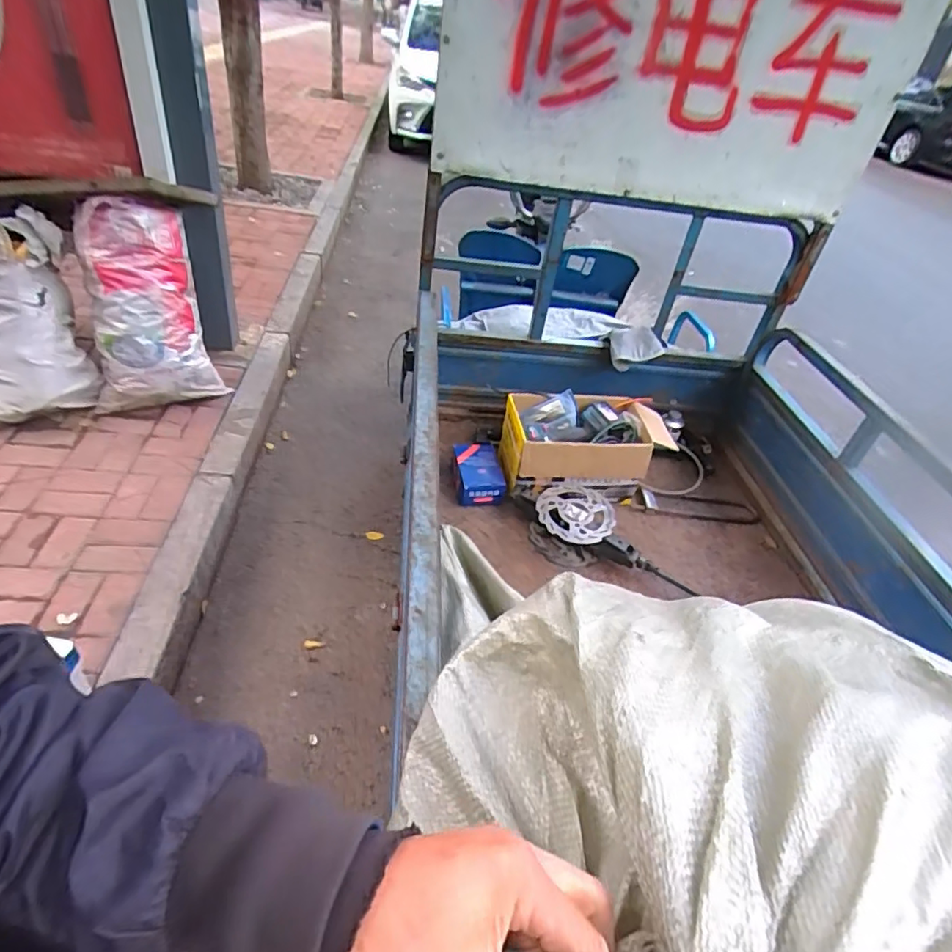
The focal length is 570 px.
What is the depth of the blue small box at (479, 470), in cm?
142.1
